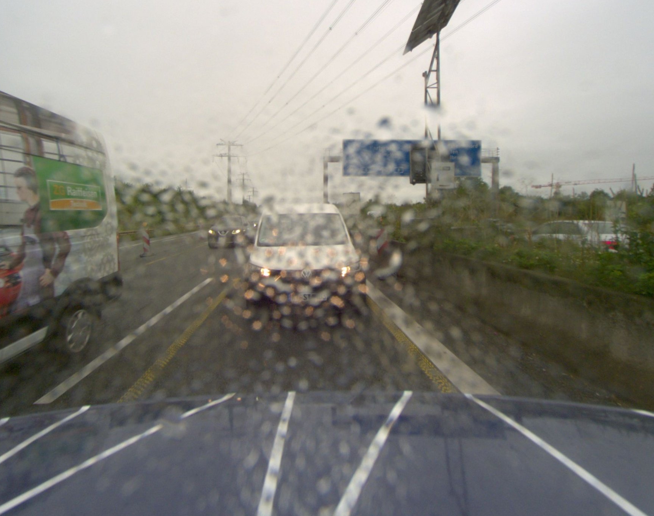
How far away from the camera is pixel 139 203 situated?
4188 cm

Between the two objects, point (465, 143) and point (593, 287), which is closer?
point (593, 287)

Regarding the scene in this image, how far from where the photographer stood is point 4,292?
8.42 feet

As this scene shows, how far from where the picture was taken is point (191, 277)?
953 cm

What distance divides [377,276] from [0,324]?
702 centimetres

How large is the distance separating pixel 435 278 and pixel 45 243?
6.08m

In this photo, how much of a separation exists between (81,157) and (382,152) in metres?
38.6

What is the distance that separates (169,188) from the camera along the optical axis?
63.4m

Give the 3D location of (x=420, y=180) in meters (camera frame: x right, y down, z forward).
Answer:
(2.51, -2.15, 9.56)

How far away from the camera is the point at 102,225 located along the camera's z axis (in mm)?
3977

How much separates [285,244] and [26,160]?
449cm

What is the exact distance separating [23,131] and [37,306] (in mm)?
1616

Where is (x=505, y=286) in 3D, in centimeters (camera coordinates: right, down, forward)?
(223, 32, 468)

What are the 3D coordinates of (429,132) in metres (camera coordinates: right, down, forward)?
(2.76, -3.48, 9.44)

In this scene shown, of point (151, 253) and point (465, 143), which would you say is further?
point (465, 143)

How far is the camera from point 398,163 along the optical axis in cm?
3980

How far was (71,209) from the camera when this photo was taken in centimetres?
341

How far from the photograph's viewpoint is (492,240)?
6.75 m

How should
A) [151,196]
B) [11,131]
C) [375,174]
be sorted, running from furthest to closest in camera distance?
[151,196]
[375,174]
[11,131]

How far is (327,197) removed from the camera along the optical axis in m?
39.7

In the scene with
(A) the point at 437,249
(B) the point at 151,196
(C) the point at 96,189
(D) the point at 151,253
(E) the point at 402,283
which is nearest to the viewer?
(C) the point at 96,189

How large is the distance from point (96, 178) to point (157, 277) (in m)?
6.20

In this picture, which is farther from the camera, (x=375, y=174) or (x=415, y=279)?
(x=375, y=174)
